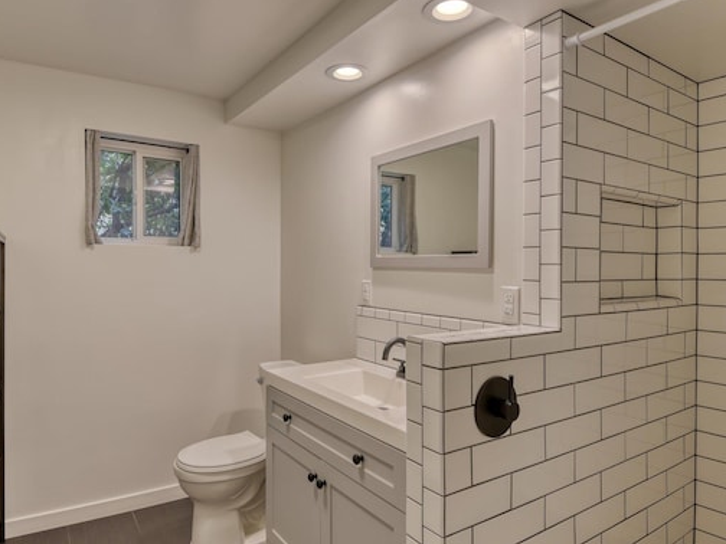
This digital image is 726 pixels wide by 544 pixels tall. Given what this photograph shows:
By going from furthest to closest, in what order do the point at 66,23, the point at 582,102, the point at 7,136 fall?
the point at 7,136
the point at 66,23
the point at 582,102

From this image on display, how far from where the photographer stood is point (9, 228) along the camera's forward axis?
2.49 metres

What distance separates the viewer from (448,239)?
6.79ft

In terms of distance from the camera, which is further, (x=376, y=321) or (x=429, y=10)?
(x=376, y=321)

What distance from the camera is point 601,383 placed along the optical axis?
1.64m

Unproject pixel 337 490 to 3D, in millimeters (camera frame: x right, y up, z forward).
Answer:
(-92, -774, 1749)

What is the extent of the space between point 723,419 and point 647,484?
0.44m

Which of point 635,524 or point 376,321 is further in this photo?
point 376,321

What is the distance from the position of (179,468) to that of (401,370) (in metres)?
1.20

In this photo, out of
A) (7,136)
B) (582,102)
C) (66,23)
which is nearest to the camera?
(582,102)

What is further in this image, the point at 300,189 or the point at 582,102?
the point at 300,189

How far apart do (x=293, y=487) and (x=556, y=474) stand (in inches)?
41.4

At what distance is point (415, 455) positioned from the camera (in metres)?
1.34

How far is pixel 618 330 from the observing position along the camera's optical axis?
1709 millimetres

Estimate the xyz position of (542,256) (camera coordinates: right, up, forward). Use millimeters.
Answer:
(559, 47, 1584)

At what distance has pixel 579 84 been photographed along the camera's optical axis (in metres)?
1.60

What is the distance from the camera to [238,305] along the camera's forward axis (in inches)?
125

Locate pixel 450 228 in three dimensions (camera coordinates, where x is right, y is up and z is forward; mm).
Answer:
(355, 180, 2061)

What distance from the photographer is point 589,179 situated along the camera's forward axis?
1.62m

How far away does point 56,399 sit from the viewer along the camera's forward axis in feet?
8.55

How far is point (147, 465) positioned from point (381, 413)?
1985mm

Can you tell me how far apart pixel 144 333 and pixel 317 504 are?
158cm

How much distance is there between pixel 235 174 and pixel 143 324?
1.09 m
